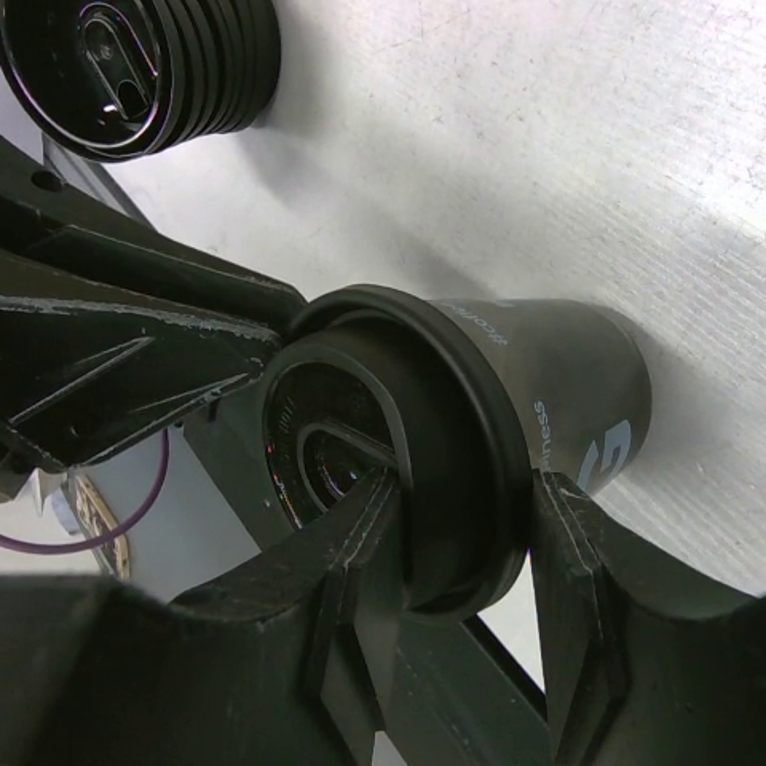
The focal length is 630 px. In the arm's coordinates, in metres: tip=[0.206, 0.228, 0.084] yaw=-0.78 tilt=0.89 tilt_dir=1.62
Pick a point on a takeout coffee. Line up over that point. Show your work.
Takeout coffee: at (581, 401)
Spot straight below the gripper: (620, 388)
Error right in the picture ≈ 0.007 m (measured in the arm's xy plane; from this camera angle, the point appears left of the landing spot)
Error up in the picture ≈ 0.006 m (measured in the arm's xy plane; from this camera angle, the point appears below the landing spot)
Picture right, in the arm's axes = (cos(yaw), sin(yaw)) = (cos(-0.78), sin(-0.78)) = (0.711, -0.703)
Picture up, in the arm's axes = (-sin(yaw), cos(yaw)) = (0.703, 0.711)
Move = error right × picture right + error up × picture up = 0.007 × (0.711, -0.703) + 0.006 × (0.703, 0.711) = (0.009, -0.001) m
New position = tip + move = (0.206, 0.228) + (0.009, -0.001) = (0.215, 0.227) m
Length of the move = √(0.009² + (-0.001)²) = 0.009 m
Lined up to begin with (within 0.02 m)? 0.009 < 0.02, so yes
